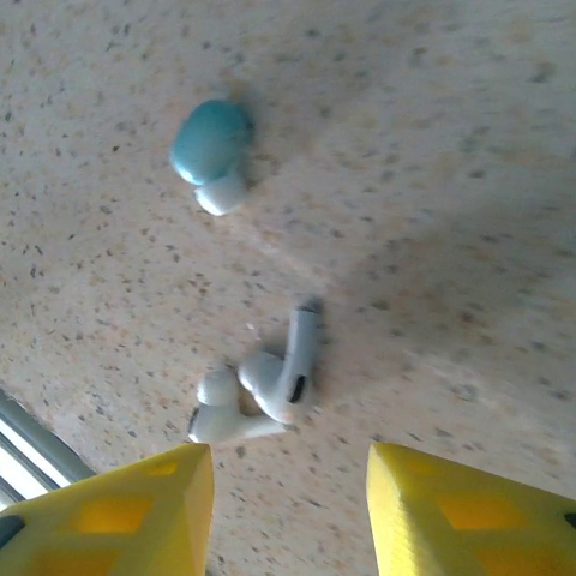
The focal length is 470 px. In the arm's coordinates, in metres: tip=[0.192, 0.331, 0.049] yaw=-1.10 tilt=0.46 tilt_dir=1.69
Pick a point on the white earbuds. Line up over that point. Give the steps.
White earbuds: pixel (258, 389)
Going straight down, the gripper lands at: (351, 378)
Error right in the image ≈ -0.022 m
Error up in the image ≈ -0.001 m
Image right, in the arm's axes = (cos(yaw), sin(yaw)) = (cos(-1.10), sin(-1.10)) = (0.454, -0.891)
Image up, in the arm's axes = (-sin(yaw), cos(yaw)) = (0.891, 0.454)
Move = error right × image right + error up × image up = -0.022 × (0.454, -0.891) + (-0.001) × (0.891, 0.454) = (-0.011, 0.019) m
New position = tip + move = (0.192, 0.331) + (-0.011, 0.019) = (0.181, 0.350) m
Distance to move = √((-0.011)² + 0.019²) = 0.022 m
Lined up already (within 0.02 m)? 0.022 ≥ 0.02, so no
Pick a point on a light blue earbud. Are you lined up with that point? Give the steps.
Light blue earbud: pixel (211, 143)
Going straight down, the gripper lands at: (351, 378)
Error right in the image ≈ -0.032 m
Error up in the image ≈ 0.062 m
Image right, in the arm's axes = (cos(yaw), sin(yaw)) = (cos(-1.10), sin(-1.10)) = (0.454, -0.891)
Image up, in the arm's axes = (-sin(yaw), cos(yaw)) = (0.891, 0.454)
Move = error right × image right + error up × image up = -0.032 × (0.454, -0.891) + 0.062 × (0.891, 0.454) = (0.041, 0.057) m
New position = tip + move = (0.192, 0.331) + (0.041, 0.057) = (0.233, 0.388) m
Distance to move = √(0.041² + 0.057²) = 0.070 m
Lined up (within 0.02 m)? 0.070 ≥ 0.02, so no
